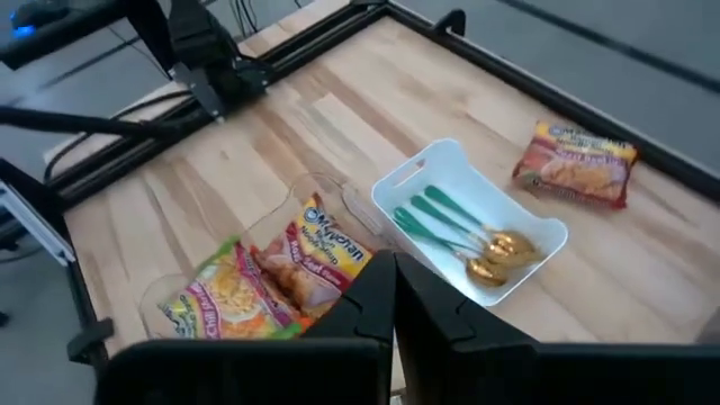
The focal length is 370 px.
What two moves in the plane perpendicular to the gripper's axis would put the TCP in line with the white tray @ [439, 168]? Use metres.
To line the gripper up with the white tray @ [439, 168] in its own frame, it should move 0.098 metres right and 0.076 metres down.
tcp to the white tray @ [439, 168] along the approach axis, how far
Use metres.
0.398 metres ahead.
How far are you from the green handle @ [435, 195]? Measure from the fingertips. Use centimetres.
42.6 centimetres, roughly.
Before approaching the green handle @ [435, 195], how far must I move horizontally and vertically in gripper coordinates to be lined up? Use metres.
It's 0.096 metres right and 0.116 metres down in the gripper's frame.
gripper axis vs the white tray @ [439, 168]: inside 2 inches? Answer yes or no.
No.
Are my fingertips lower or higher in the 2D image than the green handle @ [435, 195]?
In the 2D image, the fingertips appear lower than the green handle @ [435, 195].
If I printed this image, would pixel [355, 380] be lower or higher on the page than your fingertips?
Pixel [355, 380] is lower in the image.
